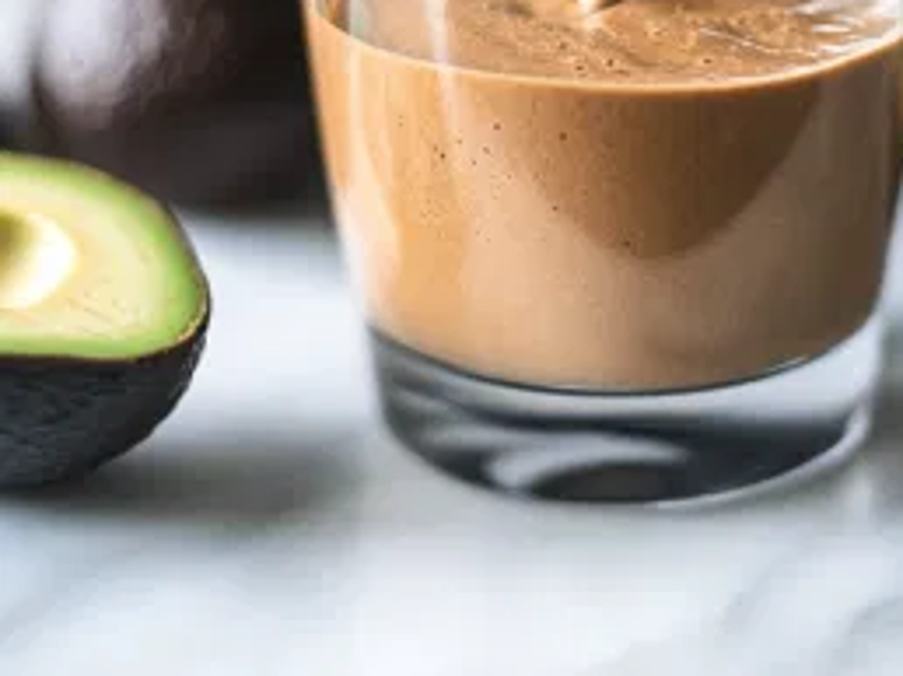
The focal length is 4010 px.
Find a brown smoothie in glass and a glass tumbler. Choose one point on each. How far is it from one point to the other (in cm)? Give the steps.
Brown smoothie in glass: pixel (614, 148), depth ~ 51.0 cm
Glass tumbler: pixel (628, 127), depth ~ 50.9 cm
Offset in the image plane ~ 0.3 cm
Depth offset = 51.0 - 50.9 = 0.1 cm
Straight-line distance = sqrt(offset in the image plane**2 + depth offset**2) = sqrt(0.3**2 + 0.1**2) = 0.3 cm
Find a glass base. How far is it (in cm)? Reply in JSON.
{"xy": [631, 429], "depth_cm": 52.4}
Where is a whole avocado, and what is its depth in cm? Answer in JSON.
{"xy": [173, 54], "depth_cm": 59.9}
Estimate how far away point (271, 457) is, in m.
0.539
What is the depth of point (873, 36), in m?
0.527
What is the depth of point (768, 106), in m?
0.512
